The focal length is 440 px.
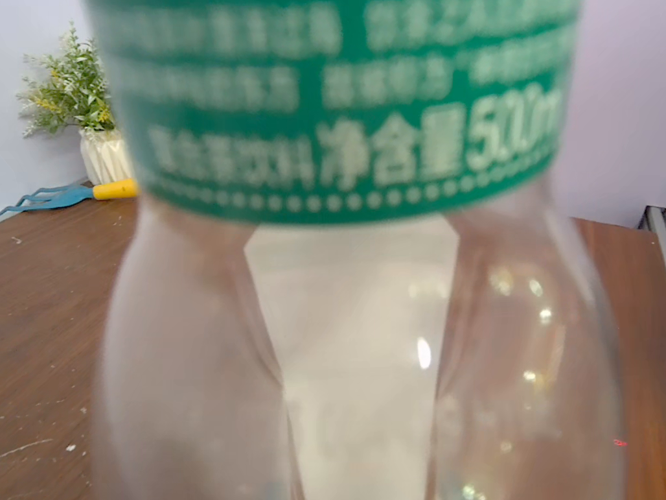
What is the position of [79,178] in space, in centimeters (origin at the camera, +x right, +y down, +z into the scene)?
(-37.4, -9.9, 66.0)

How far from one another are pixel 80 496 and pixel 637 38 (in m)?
0.597

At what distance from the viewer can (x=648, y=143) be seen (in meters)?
0.477

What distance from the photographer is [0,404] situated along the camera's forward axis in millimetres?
312

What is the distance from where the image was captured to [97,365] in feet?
1.102

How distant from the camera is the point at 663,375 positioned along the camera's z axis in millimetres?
313

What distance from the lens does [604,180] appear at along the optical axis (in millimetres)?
514

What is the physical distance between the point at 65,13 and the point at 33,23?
0.151 feet

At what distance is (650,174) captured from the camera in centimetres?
49.1

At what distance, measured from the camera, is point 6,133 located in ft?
1.855

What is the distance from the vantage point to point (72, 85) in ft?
1.833

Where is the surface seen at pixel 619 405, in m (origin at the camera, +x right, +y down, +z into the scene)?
(0.192, 0.097, 0.288)

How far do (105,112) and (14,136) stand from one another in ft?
0.394

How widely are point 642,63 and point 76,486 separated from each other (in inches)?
23.50
